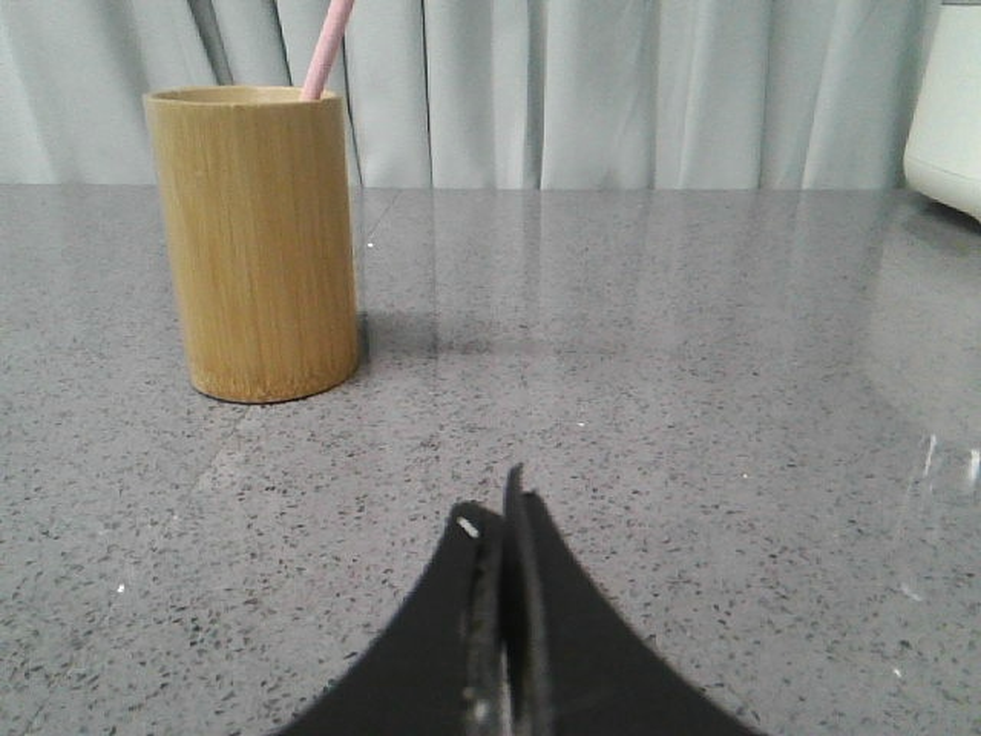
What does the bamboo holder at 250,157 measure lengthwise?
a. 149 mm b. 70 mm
a.
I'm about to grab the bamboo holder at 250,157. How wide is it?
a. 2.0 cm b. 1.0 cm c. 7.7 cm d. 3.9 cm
c.
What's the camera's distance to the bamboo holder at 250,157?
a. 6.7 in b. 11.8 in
b.
